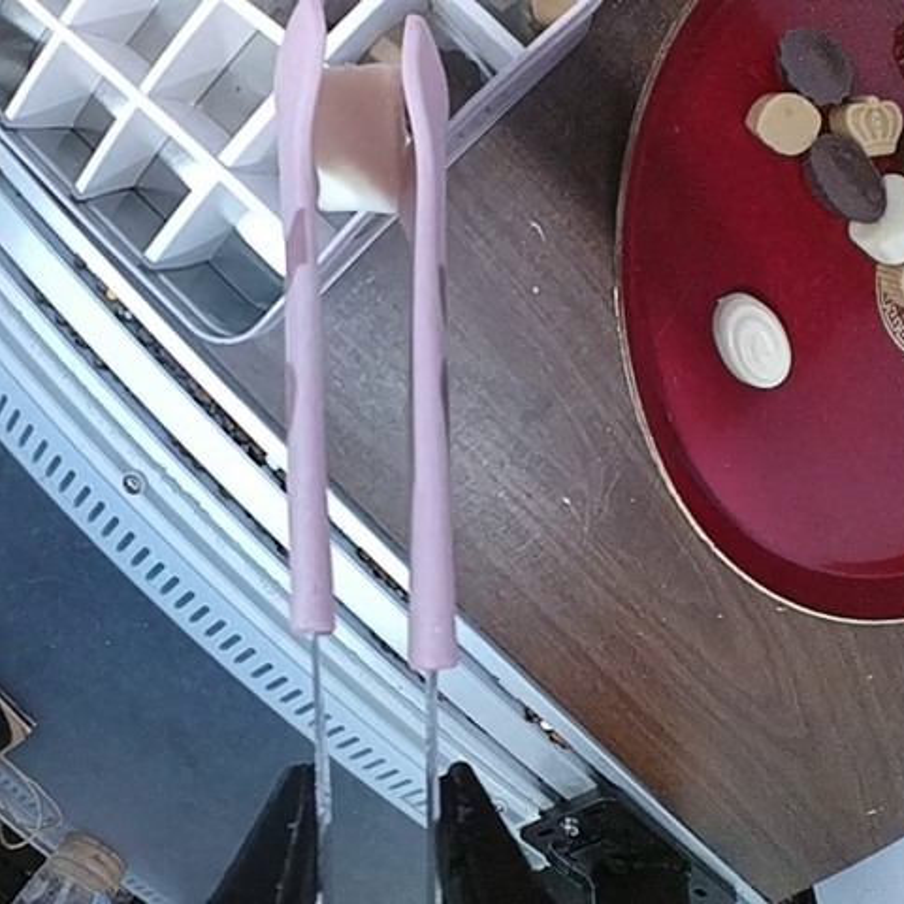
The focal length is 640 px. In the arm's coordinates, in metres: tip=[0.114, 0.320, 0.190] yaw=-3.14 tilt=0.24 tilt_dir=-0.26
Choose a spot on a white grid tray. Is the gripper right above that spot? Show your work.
White grid tray: at (136, 102)
Where the gripper would land: (477, 430)
Error right in the image ≈ -0.109 m
Error up in the image ≈ 0.130 m
Image right, in the arm's axes = (cos(yaw), sin(yaw)) = (cos(-3.14), sin(-3.14)) = (-1.000, -0.002)
Image up, in the arm's axes = (-sin(yaw), cos(yaw)) = (0.002, -1.000)
Move = error right × image right + error up × image up = -0.109 × (-1.000, -0.002) + 0.130 × (0.002, -1.000) = (0.109, -0.130) m
Goal = tip + move = (0.114, 0.320) + (0.109, -0.130) = (0.223, 0.190) m
Length of the move = √(0.109² + (-0.130)²) = 0.170 m
Lined up (within 0.02 m)? 0.170 ≥ 0.02, so no
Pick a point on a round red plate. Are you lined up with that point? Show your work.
Round red plate: at (822, 481)
Where the gripper would land: (477, 430)
Error right in the image ≈ 0.155 m
Error up in the image ≈ -0.013 m
Image right, in the arm's axes = (cos(yaw), sin(yaw)) = (cos(-3.14), sin(-3.14)) = (-1.000, -0.002)
Image up, in the arm's axes = (-sin(yaw), cos(yaw)) = (0.002, -1.000)
Move = error right × image right + error up × image up = 0.155 × (-1.000, -0.002) + (-0.013) × (0.002, -1.000) = (-0.155, 0.013) m
Goal = tip + move = (0.114, 0.320) + (-0.155, 0.013) = (-0.041, 0.333) m
Length of the move = √((-0.155)² + 0.013²) = 0.156 m
Lined up (within 0.02 m)? 0.156 ≥ 0.02, so no
